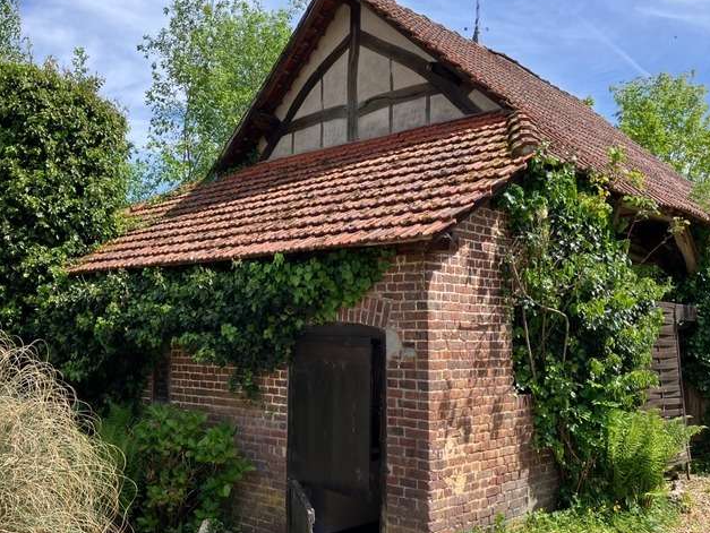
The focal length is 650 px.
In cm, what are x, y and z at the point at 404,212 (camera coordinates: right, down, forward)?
(48, -52, 618)

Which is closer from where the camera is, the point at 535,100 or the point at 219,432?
the point at 219,432

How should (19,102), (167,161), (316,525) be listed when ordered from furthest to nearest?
(167,161)
(19,102)
(316,525)

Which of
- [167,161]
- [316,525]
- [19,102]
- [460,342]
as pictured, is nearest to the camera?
[460,342]

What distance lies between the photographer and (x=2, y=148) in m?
9.58

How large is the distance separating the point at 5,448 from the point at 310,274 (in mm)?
2940

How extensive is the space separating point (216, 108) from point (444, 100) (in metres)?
15.3

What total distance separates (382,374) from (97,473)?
2598 mm

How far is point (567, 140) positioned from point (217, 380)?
5330 millimetres

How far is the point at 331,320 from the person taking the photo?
252 inches

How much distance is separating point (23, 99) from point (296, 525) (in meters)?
7.53

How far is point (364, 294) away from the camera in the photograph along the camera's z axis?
614 centimetres

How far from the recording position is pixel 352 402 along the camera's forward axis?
20.8 feet

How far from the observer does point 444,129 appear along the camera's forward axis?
8118 millimetres

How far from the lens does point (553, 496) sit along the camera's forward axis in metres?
7.04

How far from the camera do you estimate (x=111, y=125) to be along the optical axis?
420 inches

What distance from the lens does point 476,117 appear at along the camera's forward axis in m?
8.07

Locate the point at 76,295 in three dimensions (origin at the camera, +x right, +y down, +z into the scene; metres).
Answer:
(-3.79, 0.40, 8.88)

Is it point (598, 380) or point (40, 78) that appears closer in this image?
point (598, 380)

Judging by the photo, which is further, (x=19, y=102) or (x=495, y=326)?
(x=19, y=102)

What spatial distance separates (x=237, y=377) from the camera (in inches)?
281

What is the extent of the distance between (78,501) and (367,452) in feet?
8.40

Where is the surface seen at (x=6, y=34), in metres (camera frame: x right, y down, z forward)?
(-11.48, -7.64, 21.49)
